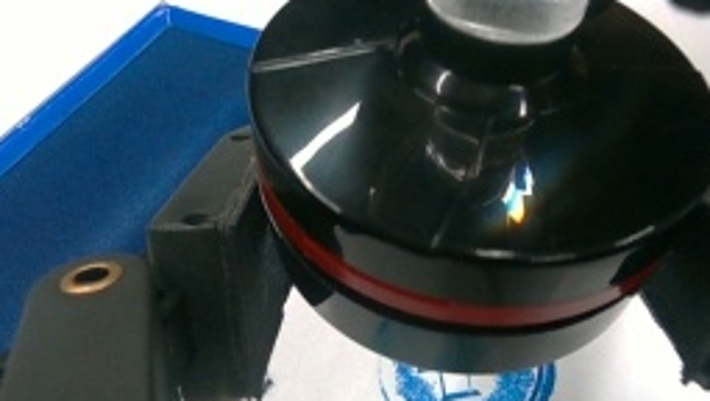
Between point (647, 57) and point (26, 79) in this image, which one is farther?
point (26, 79)

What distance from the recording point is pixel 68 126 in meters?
0.20

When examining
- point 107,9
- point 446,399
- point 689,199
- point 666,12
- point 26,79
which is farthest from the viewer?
point 107,9

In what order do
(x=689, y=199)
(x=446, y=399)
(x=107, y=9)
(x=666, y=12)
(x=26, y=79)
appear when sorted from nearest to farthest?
(x=689, y=199)
(x=446, y=399)
(x=666, y=12)
(x=26, y=79)
(x=107, y=9)

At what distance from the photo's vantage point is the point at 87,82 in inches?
8.31

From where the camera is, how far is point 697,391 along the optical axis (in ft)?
0.42

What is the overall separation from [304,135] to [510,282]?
0.085 ft

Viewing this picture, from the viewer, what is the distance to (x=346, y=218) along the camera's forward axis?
63 millimetres

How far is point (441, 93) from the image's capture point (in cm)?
6.4

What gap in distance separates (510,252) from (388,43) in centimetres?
2.8

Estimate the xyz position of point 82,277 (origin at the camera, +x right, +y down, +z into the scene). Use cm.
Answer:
(-3.1, 0.9, 7.3)

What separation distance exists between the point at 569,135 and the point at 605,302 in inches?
0.76

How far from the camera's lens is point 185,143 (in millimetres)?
188

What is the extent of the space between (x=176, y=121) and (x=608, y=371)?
14.4 centimetres

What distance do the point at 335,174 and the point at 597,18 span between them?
1.71 inches

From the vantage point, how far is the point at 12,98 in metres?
0.24

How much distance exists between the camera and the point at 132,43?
0.722 ft

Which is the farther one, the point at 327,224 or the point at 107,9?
the point at 107,9

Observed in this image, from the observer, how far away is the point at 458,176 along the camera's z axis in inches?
2.34

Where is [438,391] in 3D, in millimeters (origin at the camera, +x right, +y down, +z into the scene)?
(20, 45, 141)

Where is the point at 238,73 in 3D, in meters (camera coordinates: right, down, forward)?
(-0.038, -0.041, 0.204)

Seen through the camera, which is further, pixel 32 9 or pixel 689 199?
pixel 32 9
